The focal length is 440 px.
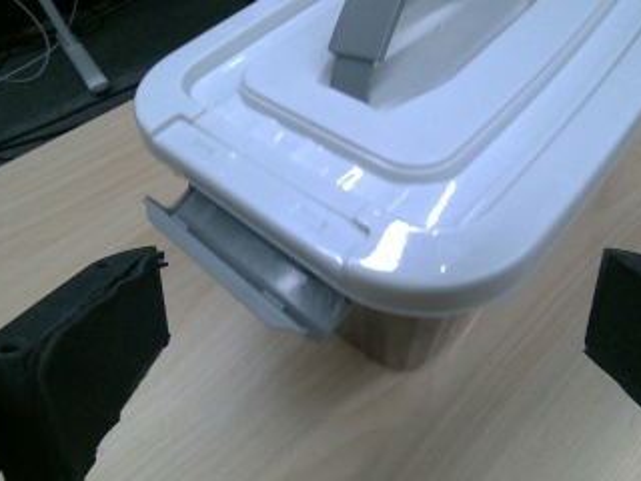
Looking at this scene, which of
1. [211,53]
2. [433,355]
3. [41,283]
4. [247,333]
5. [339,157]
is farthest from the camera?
[41,283]

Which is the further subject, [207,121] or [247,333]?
[247,333]

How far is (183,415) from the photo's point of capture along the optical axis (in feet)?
0.757

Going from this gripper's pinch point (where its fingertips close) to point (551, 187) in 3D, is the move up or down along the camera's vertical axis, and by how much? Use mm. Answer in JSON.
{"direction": "up", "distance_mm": 23}

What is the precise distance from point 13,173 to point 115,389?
14.78 inches

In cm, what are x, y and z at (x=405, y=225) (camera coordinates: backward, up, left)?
(-12.8, 0.4, -2.5)

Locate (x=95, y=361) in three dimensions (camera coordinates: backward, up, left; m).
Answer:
(-0.067, -0.018, 0.034)

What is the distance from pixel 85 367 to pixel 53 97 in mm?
1870

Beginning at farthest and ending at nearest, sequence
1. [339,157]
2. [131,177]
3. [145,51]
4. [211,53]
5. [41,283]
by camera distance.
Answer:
1. [145,51]
2. [131,177]
3. [41,283]
4. [211,53]
5. [339,157]

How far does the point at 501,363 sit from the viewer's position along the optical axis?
0.743ft

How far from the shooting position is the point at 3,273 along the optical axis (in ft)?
0.990

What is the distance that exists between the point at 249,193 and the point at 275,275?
28 millimetres

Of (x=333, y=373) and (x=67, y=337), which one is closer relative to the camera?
(x=67, y=337)

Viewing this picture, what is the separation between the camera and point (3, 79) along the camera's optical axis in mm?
1702

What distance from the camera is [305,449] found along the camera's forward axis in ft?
0.702

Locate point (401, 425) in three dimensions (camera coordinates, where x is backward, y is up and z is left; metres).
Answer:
(-0.215, -0.093, -0.041)

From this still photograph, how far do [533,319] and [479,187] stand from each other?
0.138 metres

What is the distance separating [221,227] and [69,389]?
101 mm

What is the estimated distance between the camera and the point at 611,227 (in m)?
0.267

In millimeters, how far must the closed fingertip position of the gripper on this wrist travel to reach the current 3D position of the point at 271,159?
61

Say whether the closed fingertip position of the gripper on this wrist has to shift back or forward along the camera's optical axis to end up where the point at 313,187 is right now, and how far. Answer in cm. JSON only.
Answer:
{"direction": "forward", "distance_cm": 2.9}

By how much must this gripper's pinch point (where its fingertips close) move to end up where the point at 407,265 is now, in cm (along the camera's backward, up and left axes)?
(-0.8, -0.1, -1.0)

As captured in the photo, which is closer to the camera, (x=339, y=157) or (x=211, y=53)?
(x=339, y=157)

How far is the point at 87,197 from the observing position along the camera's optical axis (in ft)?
1.105

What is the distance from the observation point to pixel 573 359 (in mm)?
223

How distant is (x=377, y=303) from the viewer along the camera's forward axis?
124 mm

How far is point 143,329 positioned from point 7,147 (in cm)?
172.3
